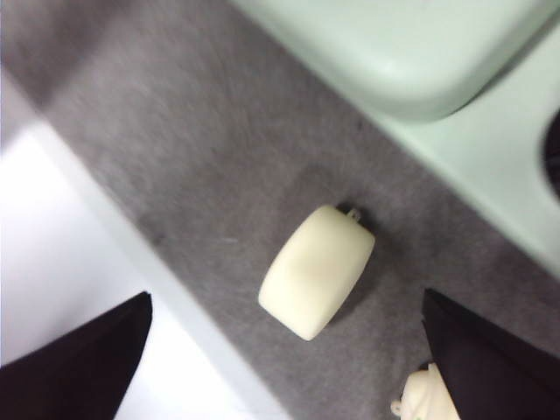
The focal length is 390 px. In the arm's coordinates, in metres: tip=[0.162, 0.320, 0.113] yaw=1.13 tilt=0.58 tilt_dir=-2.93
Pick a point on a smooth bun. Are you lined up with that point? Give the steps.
Smooth bun: pixel (318, 272)
Where the gripper would land: (332, 285)
Error right in the image ≈ -0.007 m
Error up in the image ≈ 0.006 m
Image right, in the arm's axes = (cos(yaw), sin(yaw)) = (cos(1.13), sin(1.13)) = (0.427, 0.904)
Image up, in the arm's axes = (-sin(yaw), cos(yaw)) = (-0.904, 0.427)
Move = error right × image right + error up × image up = -0.007 × (0.427, 0.904) + 0.006 × (-0.904, 0.427) = (-0.008, -0.004) m
New position = tip + move = (0.162, 0.320) + (-0.008, -0.004) = (0.154, 0.316) m
Length of the move = √((-0.008)² + (-0.004)²) = 0.009 m
Lined up (within 0.02 m)? 0.009 < 0.02, so yes
